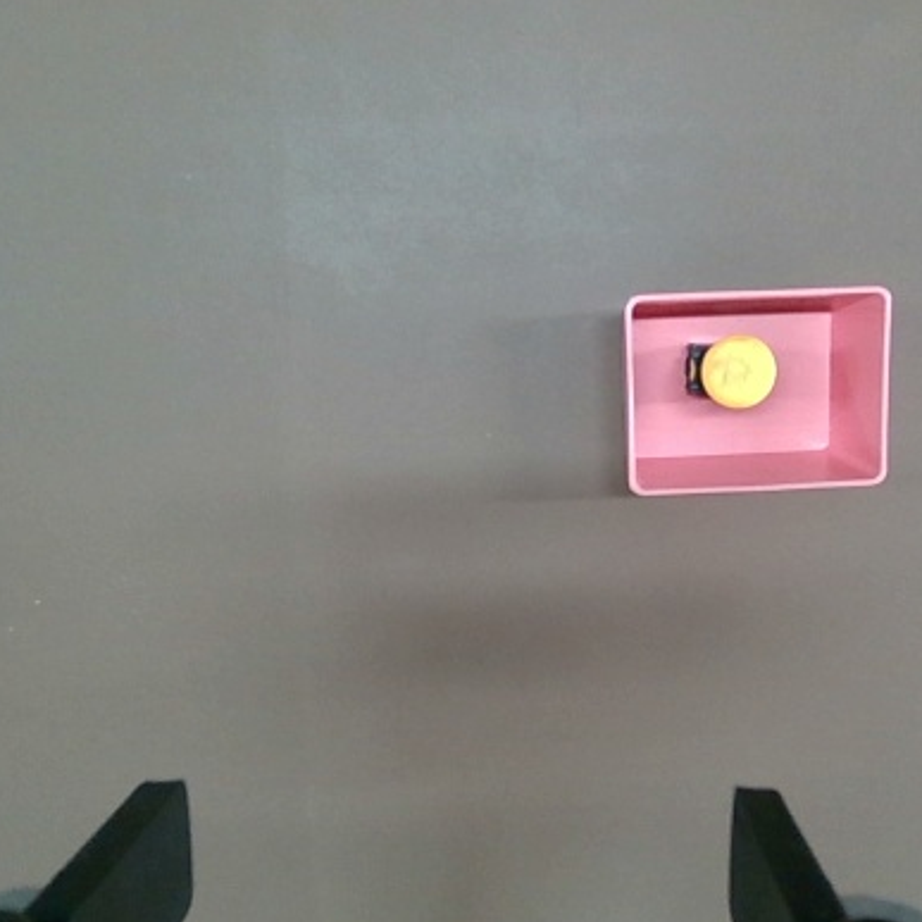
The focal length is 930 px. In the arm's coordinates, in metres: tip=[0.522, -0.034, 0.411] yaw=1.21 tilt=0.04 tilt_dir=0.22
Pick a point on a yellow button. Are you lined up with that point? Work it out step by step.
Yellow button: at (739, 370)
Spot straight below the gripper: (493, 475)
Error right in the image ≈ 0.131 m
Error up in the image ≈ 0.066 m
Image right, in the arm's axes = (cos(yaw), sin(yaw)) = (cos(1.21), sin(1.21)) = (0.353, 0.936)
Image up, in the arm's axes = (-sin(yaw), cos(yaw)) = (-0.936, 0.353)
Move = error right * image right + error up * image up = 0.131 * (0.353, 0.936) + 0.066 * (-0.936, 0.353) = (-0.016, 0.146) m
Goal = tip + move = (0.522, -0.034) + (-0.016, 0.146) = (0.506, 0.112) m
Length of the move = sqrt((-0.016)^2 + 0.146^2) = 0.147 m
Lined up (within 0.02 m)? 0.147 >= 0.02, so no
